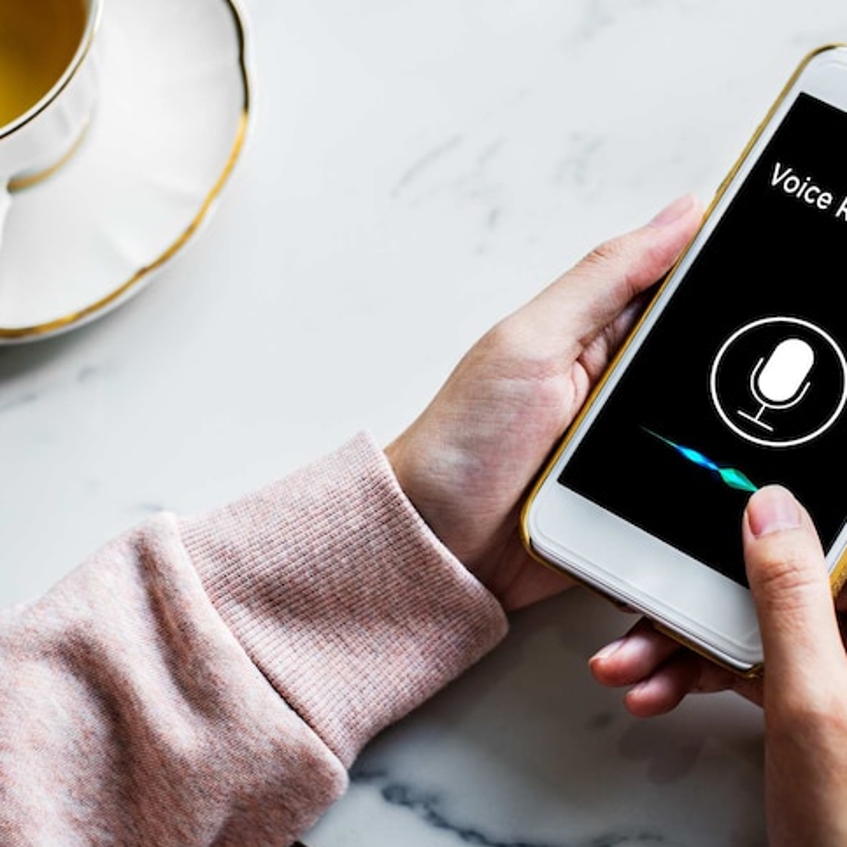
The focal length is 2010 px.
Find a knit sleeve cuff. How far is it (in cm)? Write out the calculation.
Pixel: (342, 593)
Edge pixels: (241, 498), (444, 684)
Apparent span = sqrt((444 - 241)**2 + (684 - 498)**2) = 275 px
Physical span ~ 6.7 cm
Distance from the camera = focal length * physical span / apparent span = 2010 * 6.7 / 275 = 49.0 cm
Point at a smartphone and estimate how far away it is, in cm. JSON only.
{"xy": [795, 346], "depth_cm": 48.3}
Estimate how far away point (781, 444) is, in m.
0.480
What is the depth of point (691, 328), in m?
0.489
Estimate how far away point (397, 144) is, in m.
0.539
